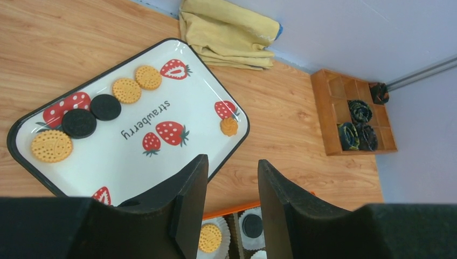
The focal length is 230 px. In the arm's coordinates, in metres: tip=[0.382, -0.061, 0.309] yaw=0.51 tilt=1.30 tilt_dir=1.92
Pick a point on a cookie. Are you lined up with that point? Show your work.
Cookie: pixel (51, 143)
Spot straight below the gripper: (141, 198)
Error right in the picture ≈ -0.139 m
Error up in the picture ≈ 0.065 m
Picture right, in the arm's axes = (cos(yaw), sin(yaw)) = (cos(0.51), sin(0.51)) = (0.873, 0.488)
Picture up, in the arm's axes = (-sin(yaw), cos(yaw)) = (-0.488, 0.873)
Move = error right × picture right + error up × picture up = -0.139 × (0.873, 0.488) + 0.065 × (-0.488, 0.873) = (-0.153, -0.011) m
Goal = tip + move = (0.382, -0.061) + (-0.153, -0.011) = (0.229, -0.072) m
Distance to move = √((-0.153)² + (-0.011)²) = 0.153 m
Lined up (within 0.02 m)? 0.153 ≥ 0.02, so no
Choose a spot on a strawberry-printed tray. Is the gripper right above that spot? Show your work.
Strawberry-printed tray: pixel (140, 147)
Spot straight below the gripper: (141, 198)
Error right in the picture ≈ -0.015 m
Error up in the picture ≈ 0.085 m
Picture right, in the arm's axes = (cos(yaw), sin(yaw)) = (cos(0.51), sin(0.51)) = (0.873, 0.488)
Picture up, in the arm's axes = (-sin(yaw), cos(yaw)) = (-0.488, 0.873)
Move = error right × picture right + error up × picture up = -0.015 × (0.873, 0.488) + 0.085 × (-0.488, 0.873) = (-0.055, 0.067) m
Goal = tip + move = (0.382, -0.061) + (-0.055, 0.067) = (0.327, 0.006) m
Distance to move = √((-0.055)² + 0.067²) = 0.087 m
Lined up (within 0.02 m)? 0.087 ≥ 0.02, so no
